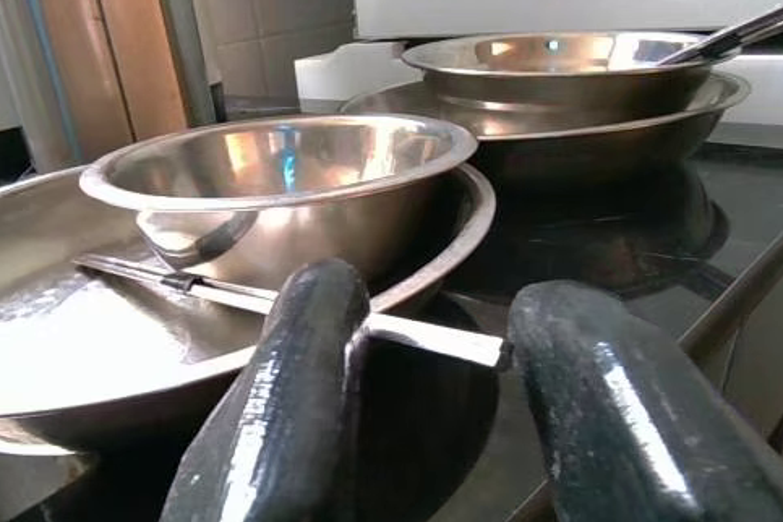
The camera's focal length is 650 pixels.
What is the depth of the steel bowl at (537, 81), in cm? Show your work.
Actual size ≈ 12.1 cm
Edge pixels: (425, 81), (704, 81)
Apparent size = 704 - 425 = 279 px
Depth = focal length × actual size / apparent size = 650 × 12.1 / 279 = 28.2 cm
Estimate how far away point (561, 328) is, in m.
0.078
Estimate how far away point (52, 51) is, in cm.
34.9
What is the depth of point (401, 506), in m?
0.130
